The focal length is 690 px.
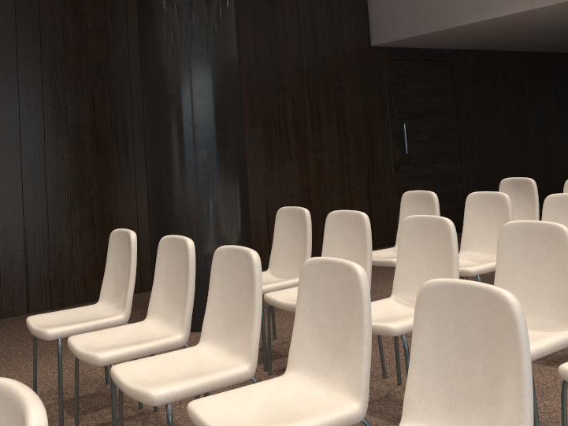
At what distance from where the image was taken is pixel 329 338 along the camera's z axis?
101 inches

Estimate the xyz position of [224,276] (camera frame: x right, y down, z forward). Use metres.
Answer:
(-0.26, 0.27, 3.07)

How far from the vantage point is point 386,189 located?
8607 millimetres

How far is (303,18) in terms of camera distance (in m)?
7.77

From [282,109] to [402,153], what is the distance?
1.93 meters

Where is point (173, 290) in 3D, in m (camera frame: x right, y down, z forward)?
(-0.55, 0.37, 3.52)

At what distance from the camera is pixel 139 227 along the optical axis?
22.0ft

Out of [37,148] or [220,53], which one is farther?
[37,148]

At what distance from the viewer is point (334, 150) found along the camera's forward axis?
810cm

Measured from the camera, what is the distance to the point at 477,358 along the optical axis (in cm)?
201

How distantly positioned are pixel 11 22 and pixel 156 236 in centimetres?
242

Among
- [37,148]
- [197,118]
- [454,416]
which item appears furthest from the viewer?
[37,148]

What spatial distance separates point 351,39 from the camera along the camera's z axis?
8206 millimetres

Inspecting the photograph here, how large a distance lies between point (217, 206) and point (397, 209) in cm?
400

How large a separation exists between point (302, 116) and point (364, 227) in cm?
396

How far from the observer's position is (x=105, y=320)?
3.69 m

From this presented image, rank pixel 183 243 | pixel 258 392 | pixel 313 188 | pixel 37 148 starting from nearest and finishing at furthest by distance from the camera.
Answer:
pixel 258 392
pixel 183 243
pixel 37 148
pixel 313 188

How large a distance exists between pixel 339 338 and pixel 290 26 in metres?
5.74

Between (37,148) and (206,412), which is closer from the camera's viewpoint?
(206,412)

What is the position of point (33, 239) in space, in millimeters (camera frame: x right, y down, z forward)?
(-2204, 233, 6127)

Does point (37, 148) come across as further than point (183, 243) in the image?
Yes

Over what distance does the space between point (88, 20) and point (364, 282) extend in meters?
4.89

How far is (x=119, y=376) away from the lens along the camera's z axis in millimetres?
2791
